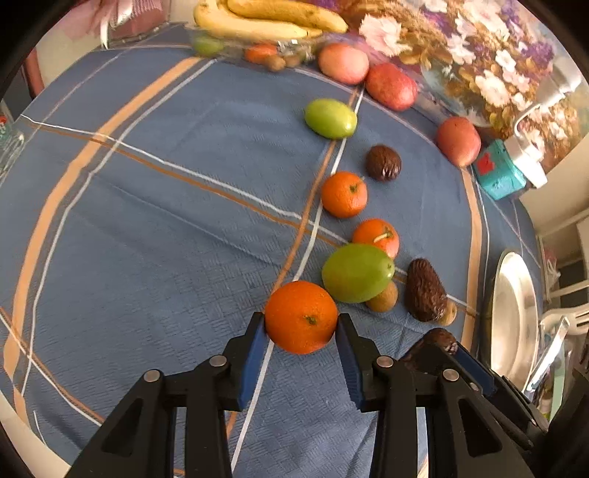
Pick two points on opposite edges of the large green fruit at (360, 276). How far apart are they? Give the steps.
Physical size ≈ 3.6 cm
Endpoints: (335, 251), (378, 294)
Apparent size = √((378 - 335)² + (294 - 251)²) = 61 px
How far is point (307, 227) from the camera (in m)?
0.16
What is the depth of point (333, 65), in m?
0.21
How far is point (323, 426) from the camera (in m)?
0.12
